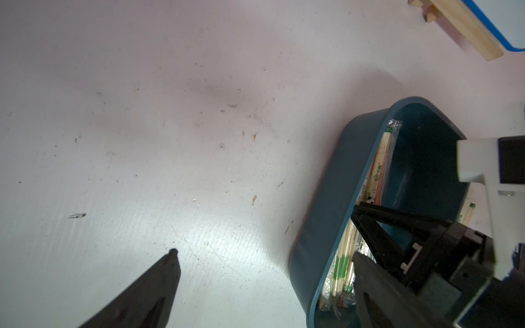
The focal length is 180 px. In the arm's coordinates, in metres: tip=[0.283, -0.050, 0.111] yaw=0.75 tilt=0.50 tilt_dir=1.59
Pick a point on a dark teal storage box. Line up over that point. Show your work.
Dark teal storage box: pixel (425, 189)
Where the gripper would land: (229, 204)
Offset right in the image ~ 0.264 m
Offset up in the image ~ -0.003 m
Image right, in the arm's axes = (cos(yaw), sin(yaw)) = (cos(0.75), sin(0.75)) = (0.732, 0.682)
Image up, in the arm's axes = (-sin(yaw), cos(yaw)) = (-0.682, 0.732)
Move = offset right * image right + offset up * image up = 0.264 * (0.732, 0.682) + (-0.003) * (-0.682, 0.732) = (0.195, 0.178) m
Target = tip + move = (0.283, -0.050) + (0.195, 0.178) = (0.478, 0.128) m
Length of the move = sqrt(0.195**2 + 0.178**2) = 0.264 m
Lined up to begin with (within 0.02 m)? 0.264 >= 0.02, so no
